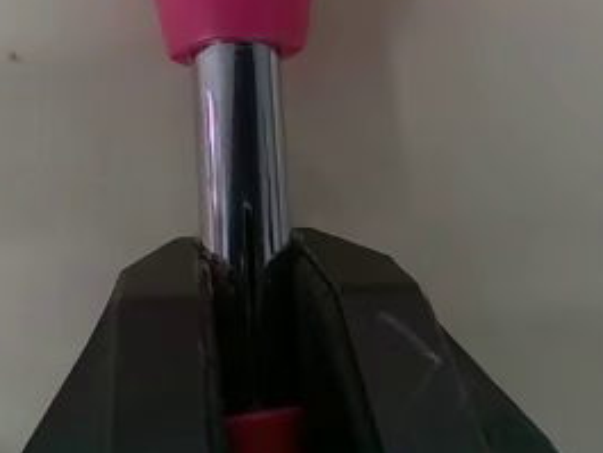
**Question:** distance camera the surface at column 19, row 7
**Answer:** Around 103 millimeters.

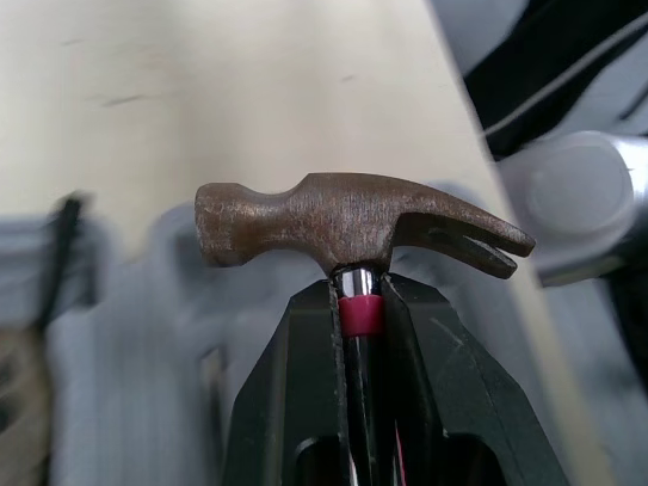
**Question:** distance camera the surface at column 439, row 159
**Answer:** Around 203 millimeters.

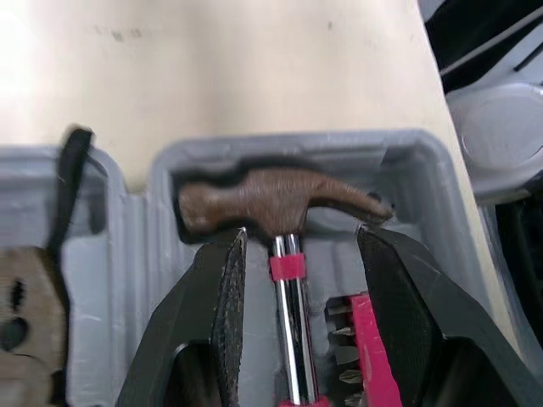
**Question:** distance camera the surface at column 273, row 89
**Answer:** Around 160 millimeters.

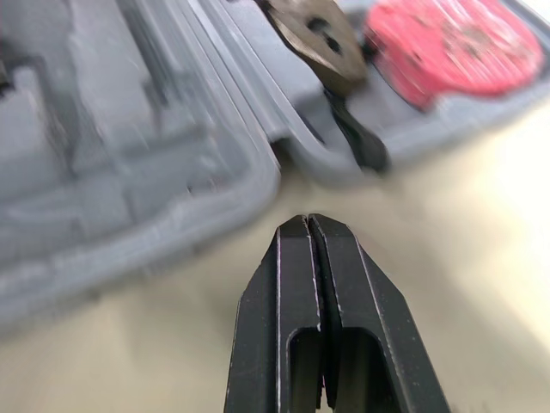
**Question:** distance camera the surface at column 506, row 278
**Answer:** Around 100 millimeters.

